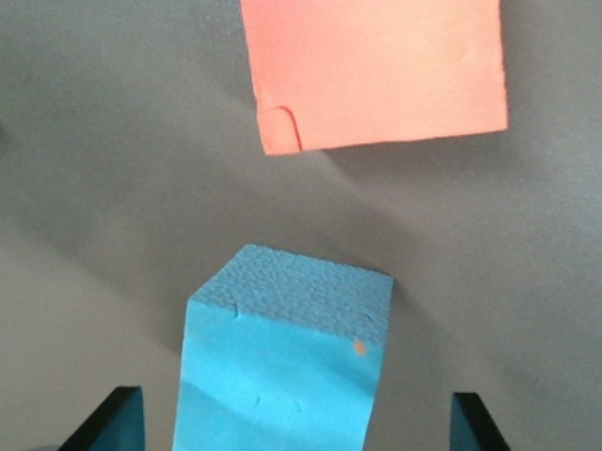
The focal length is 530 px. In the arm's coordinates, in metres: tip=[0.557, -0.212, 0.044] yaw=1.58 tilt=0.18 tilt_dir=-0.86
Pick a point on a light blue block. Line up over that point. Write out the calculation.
Light blue block: at (278, 399)
Where the gripper would land: (298, 418)
Offset right in the image: about -0.004 m
Offset up in the image: about 0.013 m
Image right, in the arm's axes = (cos(yaw), sin(yaw)) = (cos(1.58), sin(1.58)) = (-0.009, 1.000)
Image up, in the arm's axes = (-sin(yaw), cos(yaw)) = (-1.000, -0.009)
Move = offset right * image right + offset up * image up = -0.004 * (-0.009, 1.000) + 0.013 * (-1.000, -0.009) = (-0.013, -0.004) m
Goal = tip + move = (0.557, -0.212) + (-0.013, -0.004) = (0.544, -0.216) m
Distance to move = sqrt((-0.013)^2 + (-0.004)^2) = 0.014 m
Lined up before the move (within 0.02 m)? 0.014 < 0.02, so yes
